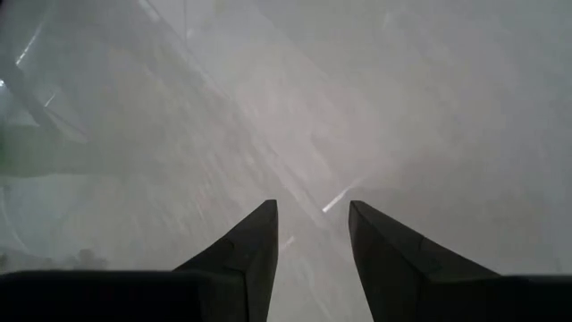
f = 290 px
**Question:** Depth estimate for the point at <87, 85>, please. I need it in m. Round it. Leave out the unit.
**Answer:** 0.30

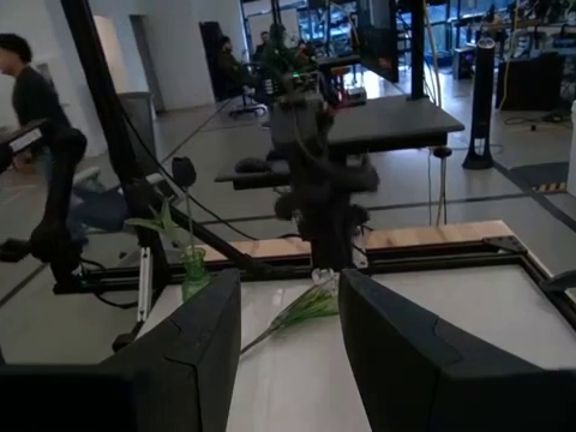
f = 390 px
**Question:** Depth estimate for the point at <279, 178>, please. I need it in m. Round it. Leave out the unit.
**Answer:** 1.30

